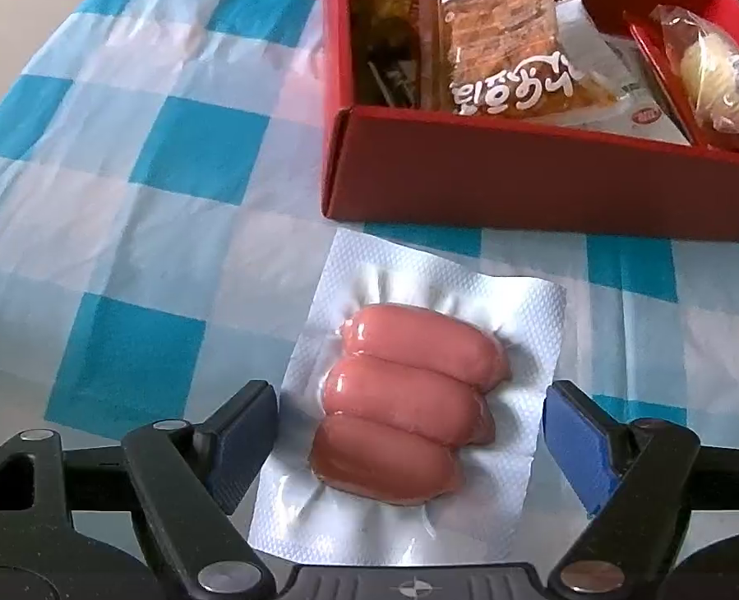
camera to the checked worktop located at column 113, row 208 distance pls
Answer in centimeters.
Roughly 25.2 centimeters
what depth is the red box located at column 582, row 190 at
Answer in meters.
Roughly 0.254 meters
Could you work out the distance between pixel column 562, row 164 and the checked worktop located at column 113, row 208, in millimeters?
Roughly 192 millimeters
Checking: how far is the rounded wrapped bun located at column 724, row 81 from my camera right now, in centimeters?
Roughly 27.2 centimeters
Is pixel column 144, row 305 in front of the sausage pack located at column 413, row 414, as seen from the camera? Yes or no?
No
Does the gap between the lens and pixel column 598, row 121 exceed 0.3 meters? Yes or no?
No
